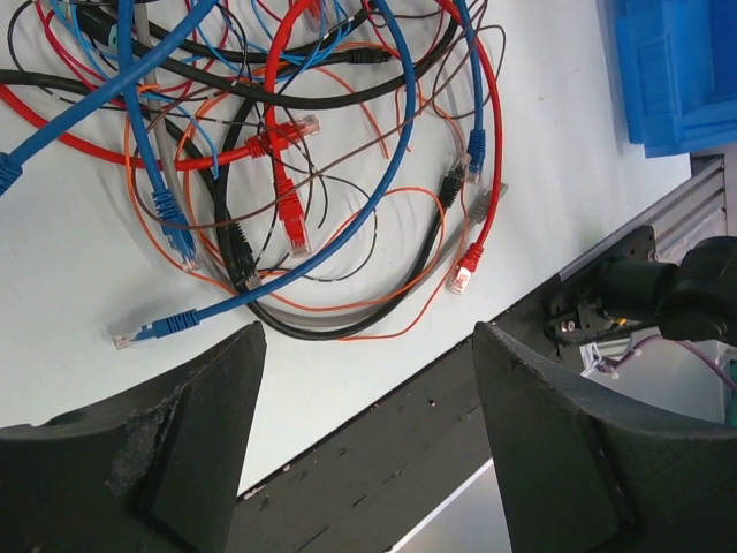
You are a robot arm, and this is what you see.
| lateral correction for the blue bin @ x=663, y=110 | right |
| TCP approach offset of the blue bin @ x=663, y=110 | 32.4 centimetres |
